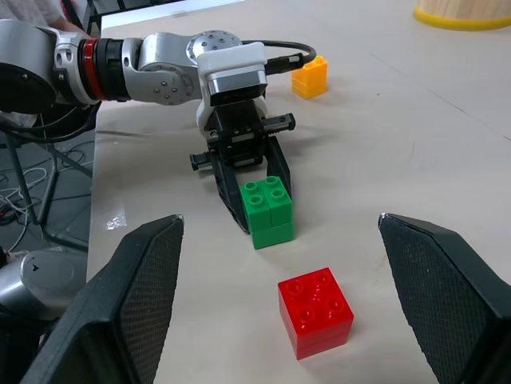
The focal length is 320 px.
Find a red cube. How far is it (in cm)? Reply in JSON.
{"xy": [316, 314], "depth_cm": 16.4}
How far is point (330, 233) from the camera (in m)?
0.24
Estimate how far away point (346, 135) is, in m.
0.32
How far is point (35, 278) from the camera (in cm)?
33.0
